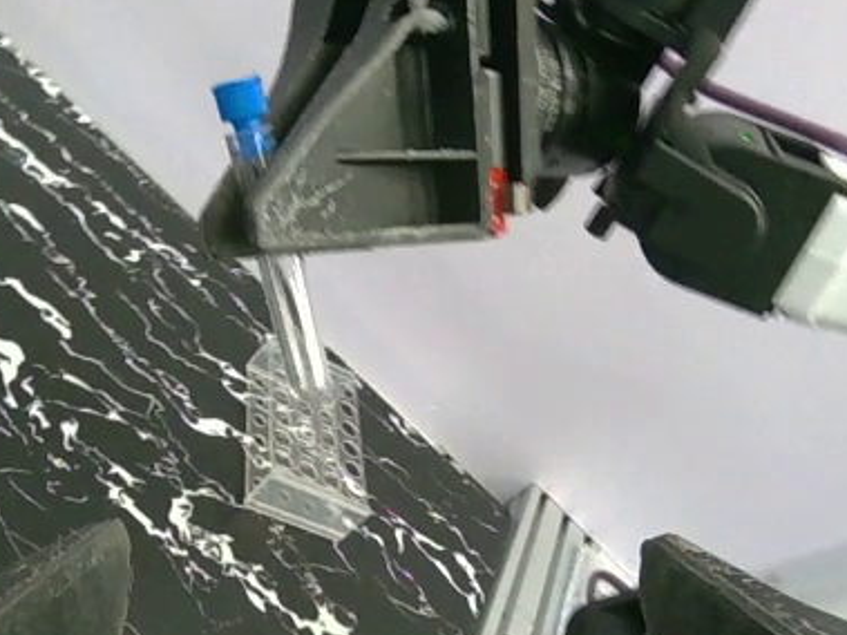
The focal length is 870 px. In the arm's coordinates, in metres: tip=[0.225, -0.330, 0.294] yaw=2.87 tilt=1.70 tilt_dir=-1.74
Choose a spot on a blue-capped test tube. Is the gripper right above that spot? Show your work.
Blue-capped test tube: at (244, 110)
Spot straight below the gripper: below the image
Error right in the image ≈ -0.050 m
Error up in the image ≈ 0.129 m
Image right, in the arm's axes = (cos(yaw), sin(yaw)) = (cos(2.87), sin(2.87)) = (-0.963, 0.268)
Image up, in the arm's axes = (-sin(yaw), cos(yaw)) = (-0.268, -0.963)
Move = error right × image right + error up × image up = -0.050 × (-0.963, 0.268) + 0.129 × (-0.268, -0.963) = (0.014, -0.138) m
Target = tip + move = (0.225, -0.330) + (0.014, -0.138) = (0.239, -0.468) m
Distance to move = √(0.014² + (-0.138)²) = 0.139 m
Lined up (within 0.02 m)? 0.139 ≥ 0.02, so no
